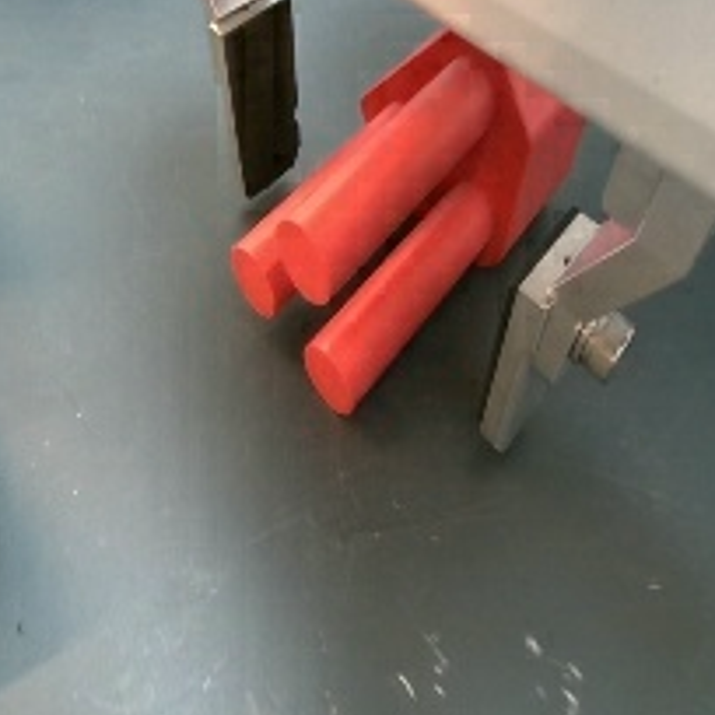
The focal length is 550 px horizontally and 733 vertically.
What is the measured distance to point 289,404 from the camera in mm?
136

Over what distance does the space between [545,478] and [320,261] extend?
2.68 inches

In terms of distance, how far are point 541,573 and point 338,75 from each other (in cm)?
15.5

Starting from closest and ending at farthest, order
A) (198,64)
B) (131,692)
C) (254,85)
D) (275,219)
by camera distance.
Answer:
(131,692) < (275,219) < (254,85) < (198,64)

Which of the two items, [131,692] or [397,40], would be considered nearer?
[131,692]

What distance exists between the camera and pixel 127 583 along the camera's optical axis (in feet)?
0.366

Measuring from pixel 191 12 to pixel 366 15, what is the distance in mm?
73

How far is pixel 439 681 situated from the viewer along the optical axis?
0.352ft

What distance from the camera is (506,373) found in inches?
4.72

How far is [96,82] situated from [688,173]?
7.72 inches

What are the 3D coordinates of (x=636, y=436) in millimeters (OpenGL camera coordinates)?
(71, -15, -140)

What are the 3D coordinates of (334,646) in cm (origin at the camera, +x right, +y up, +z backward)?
(-0.5, -4.4, -10.9)

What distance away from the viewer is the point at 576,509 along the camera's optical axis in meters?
0.129

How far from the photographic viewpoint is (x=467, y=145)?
133 millimetres

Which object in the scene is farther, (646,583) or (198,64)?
(198,64)

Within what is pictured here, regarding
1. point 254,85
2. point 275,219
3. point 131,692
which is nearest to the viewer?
point 131,692

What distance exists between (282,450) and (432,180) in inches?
2.32

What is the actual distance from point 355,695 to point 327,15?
0.668 ft

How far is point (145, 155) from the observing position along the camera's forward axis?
0.179 metres

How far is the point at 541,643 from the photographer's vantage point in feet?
0.370

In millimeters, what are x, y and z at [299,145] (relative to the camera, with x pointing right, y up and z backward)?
(-18, 50, -173)

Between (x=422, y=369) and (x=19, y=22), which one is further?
(x=19, y=22)

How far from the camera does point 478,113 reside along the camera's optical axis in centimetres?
13.2
